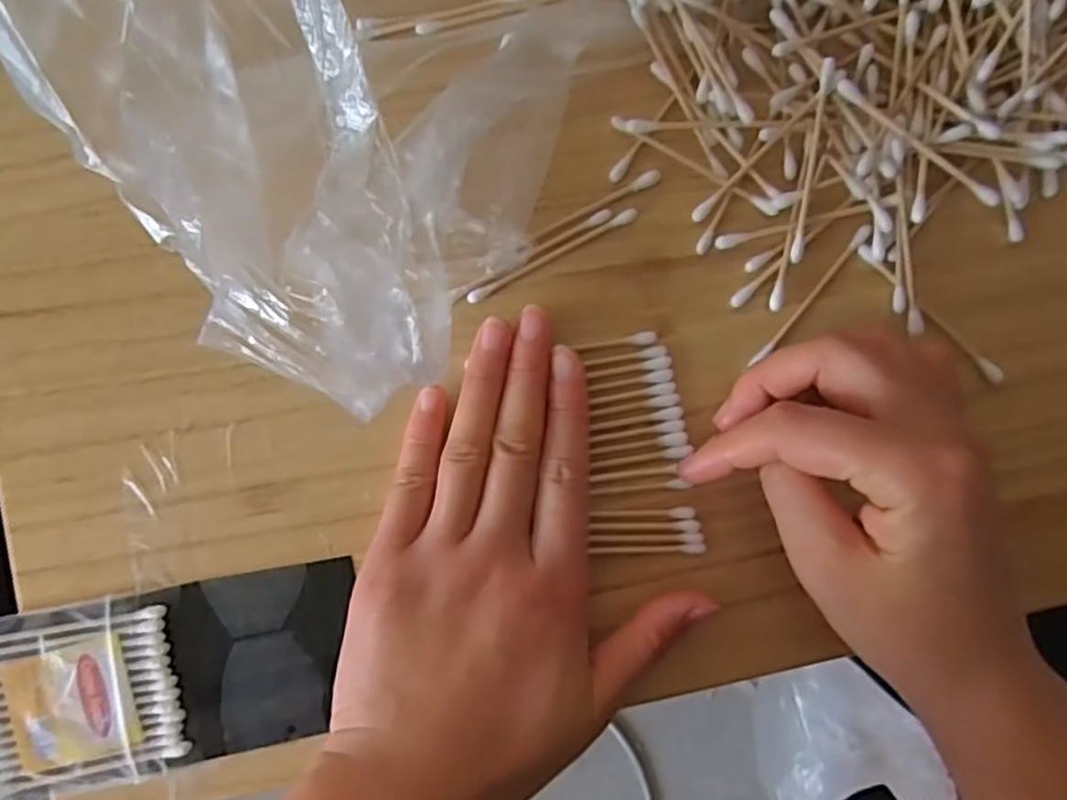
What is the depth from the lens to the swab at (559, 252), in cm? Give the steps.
Edge pixels: (467, 300), (636, 212)
Real size parallel to the image plane ~ 7.1 cm
Apparent size = sqrt((636 - 467)**2 + (300 - 212)**2) = 191 px
Focal length ~ 730 px
Depth = focal length * real size / apparent size = 730 * 7.1 / 191 = 27.1 cm
